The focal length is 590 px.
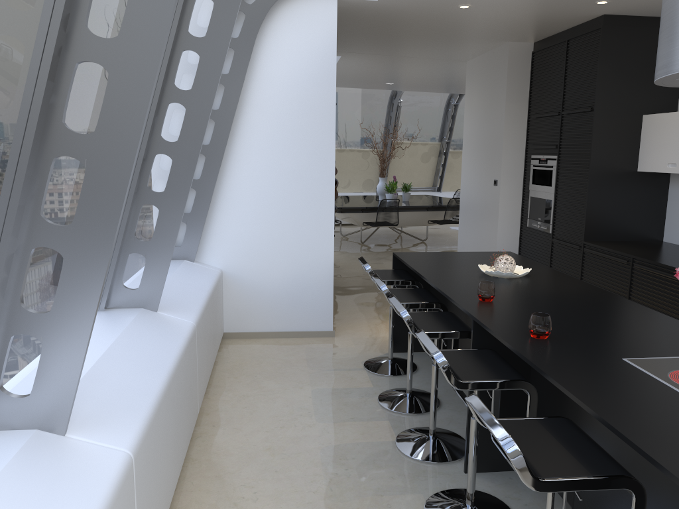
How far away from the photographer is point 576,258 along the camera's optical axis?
5.71 metres

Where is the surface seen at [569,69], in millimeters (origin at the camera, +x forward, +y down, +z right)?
(5828, -1837, 2284)

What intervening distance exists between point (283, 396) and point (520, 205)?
414 centimetres

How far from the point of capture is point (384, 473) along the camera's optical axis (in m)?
3.08

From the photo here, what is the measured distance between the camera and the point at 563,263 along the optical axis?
5.96 metres

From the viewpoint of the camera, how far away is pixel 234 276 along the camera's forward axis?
5165mm

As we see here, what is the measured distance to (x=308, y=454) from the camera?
326 cm

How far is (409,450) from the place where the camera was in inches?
129

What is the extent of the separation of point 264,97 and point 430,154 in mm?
9611

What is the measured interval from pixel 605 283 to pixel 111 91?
4681 millimetres

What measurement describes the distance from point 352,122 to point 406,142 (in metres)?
1.42

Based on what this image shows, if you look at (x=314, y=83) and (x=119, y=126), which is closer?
(x=119, y=126)

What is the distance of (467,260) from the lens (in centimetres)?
450

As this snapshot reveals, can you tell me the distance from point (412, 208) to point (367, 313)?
4423mm

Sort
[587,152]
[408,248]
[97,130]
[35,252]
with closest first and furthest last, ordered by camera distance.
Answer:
[97,130]
[35,252]
[587,152]
[408,248]

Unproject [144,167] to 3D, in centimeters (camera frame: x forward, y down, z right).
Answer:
(332, -49, -110)

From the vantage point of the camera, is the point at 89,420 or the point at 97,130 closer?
the point at 97,130

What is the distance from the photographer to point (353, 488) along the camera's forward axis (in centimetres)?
293

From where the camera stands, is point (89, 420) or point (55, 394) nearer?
point (55, 394)

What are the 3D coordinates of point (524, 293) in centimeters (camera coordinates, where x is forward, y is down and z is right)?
(343, 23, 108)

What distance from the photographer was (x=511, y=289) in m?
3.54

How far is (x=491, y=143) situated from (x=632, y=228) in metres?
2.10

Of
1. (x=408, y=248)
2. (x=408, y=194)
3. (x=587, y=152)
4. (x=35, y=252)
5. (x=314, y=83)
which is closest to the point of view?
(x=35, y=252)
